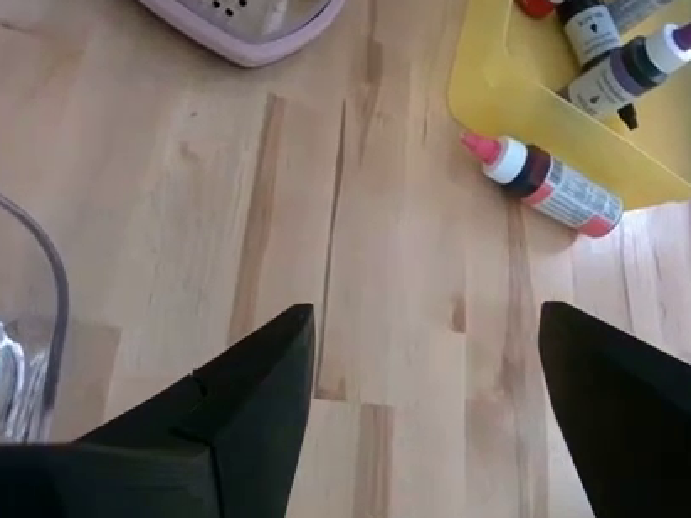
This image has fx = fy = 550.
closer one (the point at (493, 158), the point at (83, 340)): The point at (83, 340).
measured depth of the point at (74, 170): 245 mm.
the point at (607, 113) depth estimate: 366 mm.
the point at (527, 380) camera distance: 320 mm.
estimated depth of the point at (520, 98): 308 mm.
